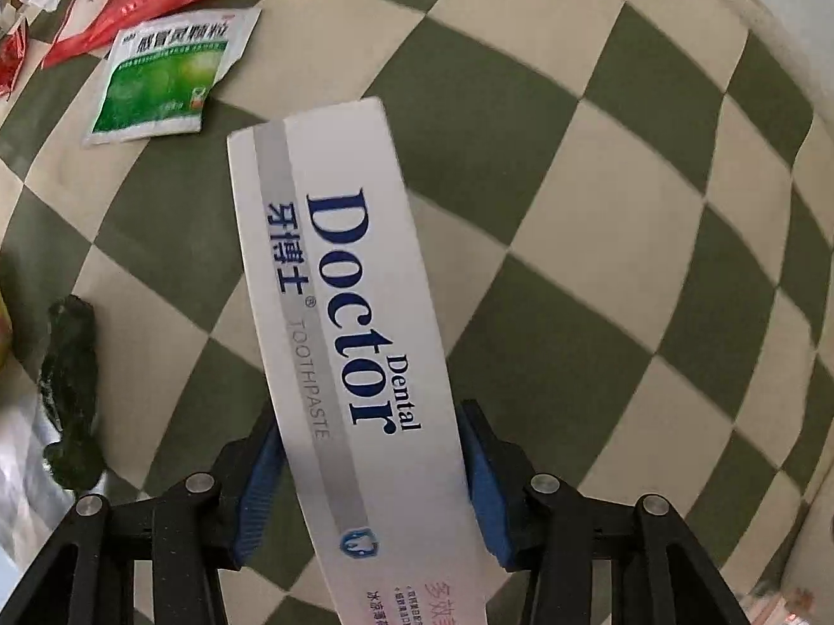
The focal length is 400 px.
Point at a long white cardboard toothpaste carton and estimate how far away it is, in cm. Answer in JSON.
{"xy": [349, 334], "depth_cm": 8.8}
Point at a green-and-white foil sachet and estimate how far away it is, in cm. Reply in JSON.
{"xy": [168, 80], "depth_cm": 11.8}
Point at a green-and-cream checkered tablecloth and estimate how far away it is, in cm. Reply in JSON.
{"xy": [596, 232], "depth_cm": 11.2}
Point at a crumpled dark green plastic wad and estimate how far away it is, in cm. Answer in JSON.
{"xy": [70, 384], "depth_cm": 10.3}
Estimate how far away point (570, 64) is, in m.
0.113
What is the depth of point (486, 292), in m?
0.113
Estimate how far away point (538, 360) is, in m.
0.112
